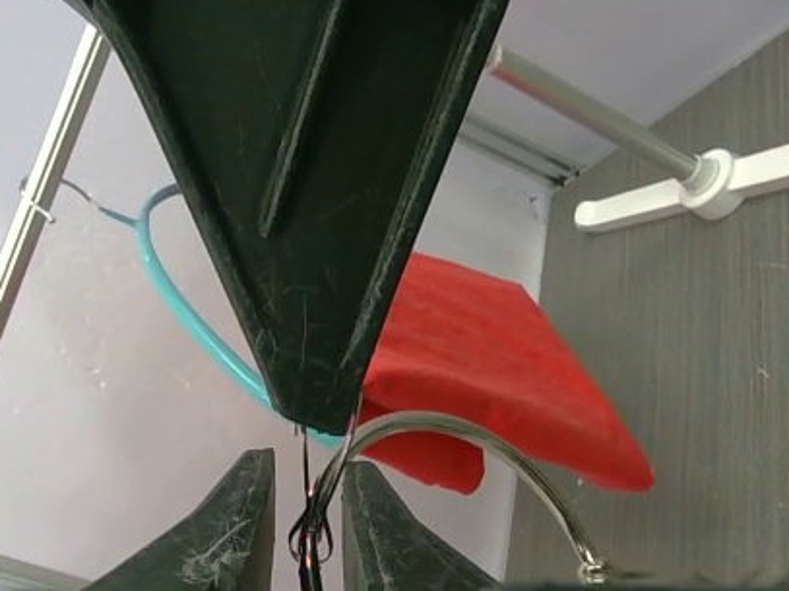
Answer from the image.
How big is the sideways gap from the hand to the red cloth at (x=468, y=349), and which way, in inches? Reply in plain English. The arm's lateral step to align the jaws with the red cloth at (x=468, y=349) is 4.1 in right.
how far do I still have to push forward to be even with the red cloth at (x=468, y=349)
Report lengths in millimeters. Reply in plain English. Projected onto the approach axis, the distance from the fingertips to the red cloth at (x=468, y=349) comes to 262 mm.
